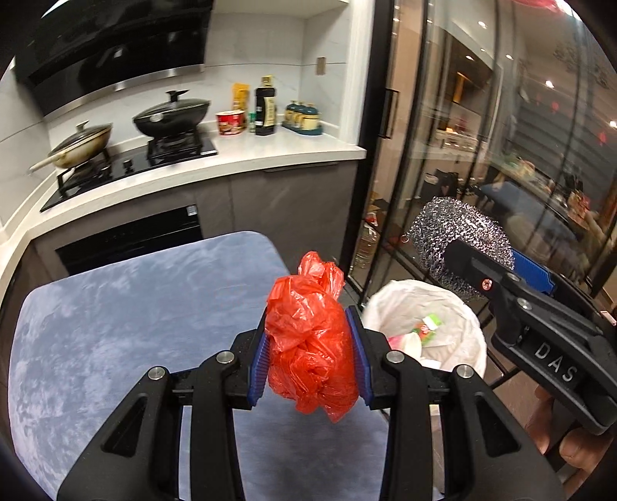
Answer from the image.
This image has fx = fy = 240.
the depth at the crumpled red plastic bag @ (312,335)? ~9.1 centimeters
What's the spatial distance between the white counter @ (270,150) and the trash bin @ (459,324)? ~74.6 centimeters
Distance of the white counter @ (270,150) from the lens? ~75.3 centimeters
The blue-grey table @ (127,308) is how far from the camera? ~30.8 centimeters
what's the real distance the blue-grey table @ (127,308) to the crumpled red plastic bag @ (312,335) ~38.5 centimeters
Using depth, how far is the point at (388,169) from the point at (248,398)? ~100.0 centimeters
